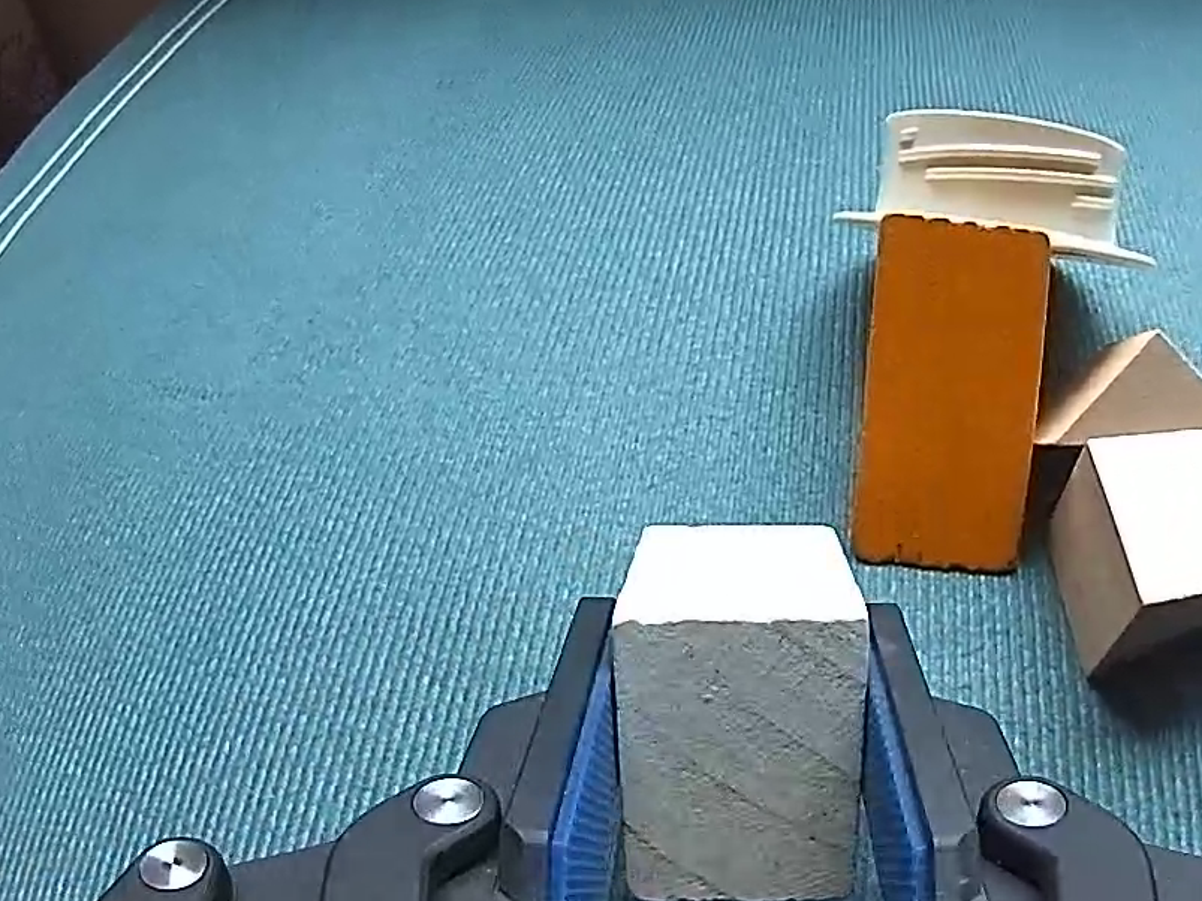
<question>Before I do anything, I need to know how wide the orange block near column 958, row 295 is. Answer in cm.</question>
<answer>3.2 cm</answer>
<question>Which is the closer of the two, the tan wooden block near column 1159, row 538 or the orange block near column 958, row 295?</question>
<answer>the tan wooden block</answer>
<question>Roughly how long would you say the orange block near column 958, row 295 is? Answer in cm.</question>
<answer>6.3 cm</answer>
<question>The tan wooden block near column 1159, row 538 from the orange block near column 958, row 295, distance? Answer in cm.</question>
<answer>5.6 cm</answer>
